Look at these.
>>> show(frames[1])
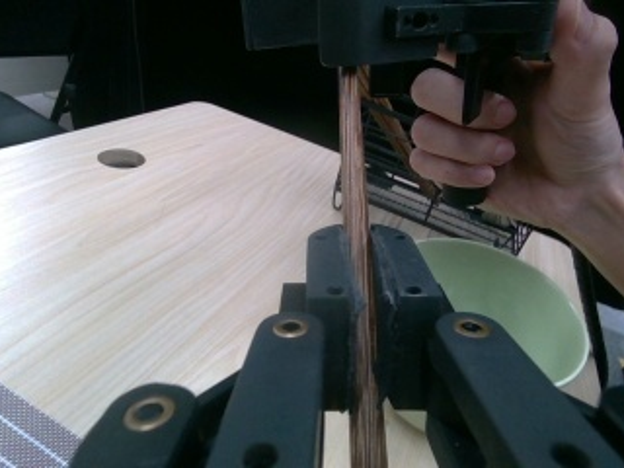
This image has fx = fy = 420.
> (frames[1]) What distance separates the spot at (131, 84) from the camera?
148 cm
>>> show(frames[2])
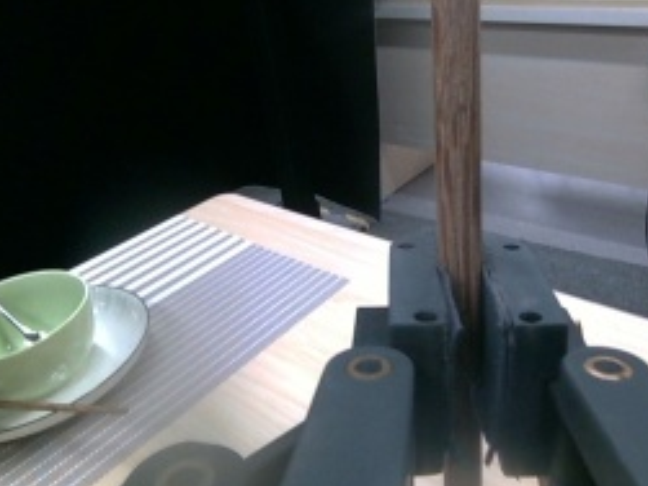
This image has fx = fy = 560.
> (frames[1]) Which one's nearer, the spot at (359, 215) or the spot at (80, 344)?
The spot at (359, 215)
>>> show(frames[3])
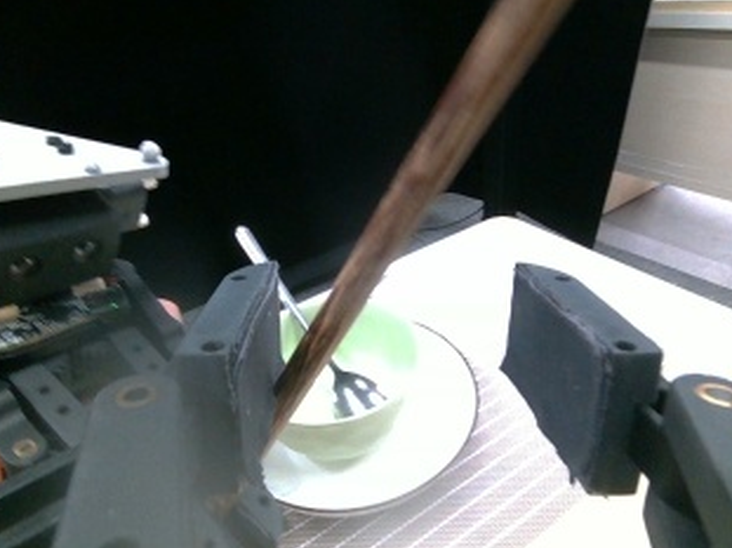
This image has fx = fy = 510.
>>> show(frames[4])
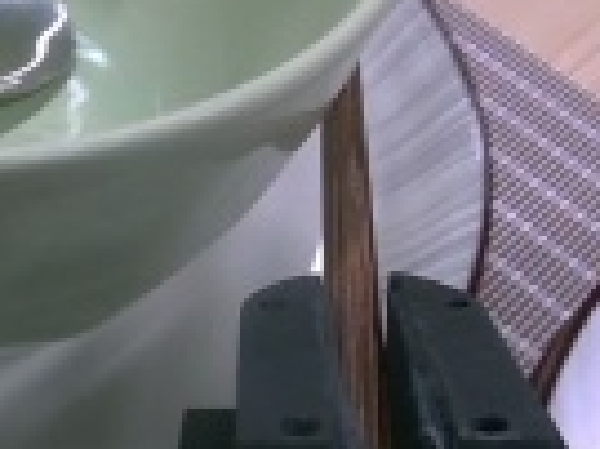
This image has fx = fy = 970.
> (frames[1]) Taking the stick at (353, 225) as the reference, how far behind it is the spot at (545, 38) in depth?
3 cm
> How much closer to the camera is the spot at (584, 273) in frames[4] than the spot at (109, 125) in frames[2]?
142 cm
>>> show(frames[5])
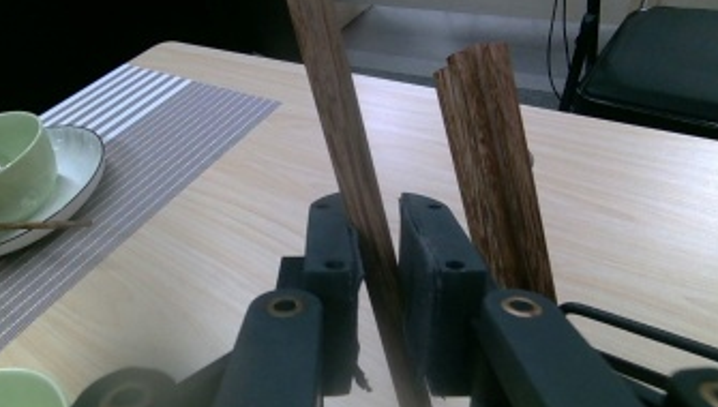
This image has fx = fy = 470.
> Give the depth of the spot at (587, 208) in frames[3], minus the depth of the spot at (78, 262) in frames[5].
106 cm
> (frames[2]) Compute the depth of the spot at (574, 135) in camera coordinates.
150 cm
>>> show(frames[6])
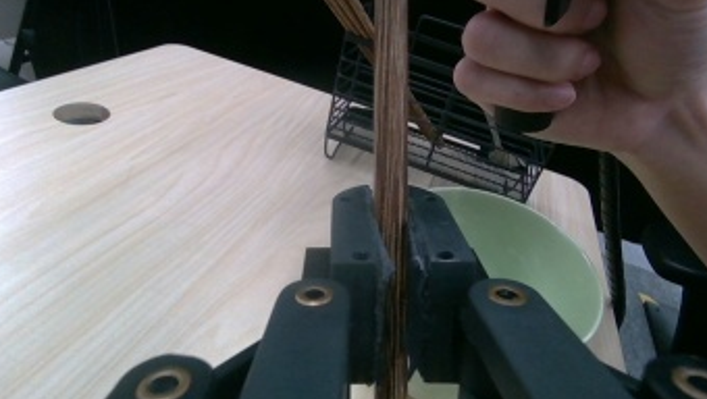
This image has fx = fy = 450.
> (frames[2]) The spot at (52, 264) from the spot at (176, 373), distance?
124 cm
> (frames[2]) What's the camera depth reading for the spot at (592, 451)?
6 cm
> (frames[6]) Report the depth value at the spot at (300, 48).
119 cm
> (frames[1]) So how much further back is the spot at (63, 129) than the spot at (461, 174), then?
79 cm
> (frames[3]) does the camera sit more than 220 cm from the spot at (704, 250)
No
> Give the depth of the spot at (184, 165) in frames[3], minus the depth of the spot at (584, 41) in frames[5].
35 cm
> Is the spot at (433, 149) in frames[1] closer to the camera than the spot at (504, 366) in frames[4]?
No
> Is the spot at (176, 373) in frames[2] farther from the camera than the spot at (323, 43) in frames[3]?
No
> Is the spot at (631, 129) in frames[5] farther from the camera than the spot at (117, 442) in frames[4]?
Yes
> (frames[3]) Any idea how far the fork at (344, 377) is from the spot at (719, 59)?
145 cm
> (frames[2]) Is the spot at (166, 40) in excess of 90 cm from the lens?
Yes
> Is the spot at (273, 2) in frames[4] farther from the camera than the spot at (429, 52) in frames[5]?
No
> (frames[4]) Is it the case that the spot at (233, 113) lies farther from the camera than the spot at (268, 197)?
No
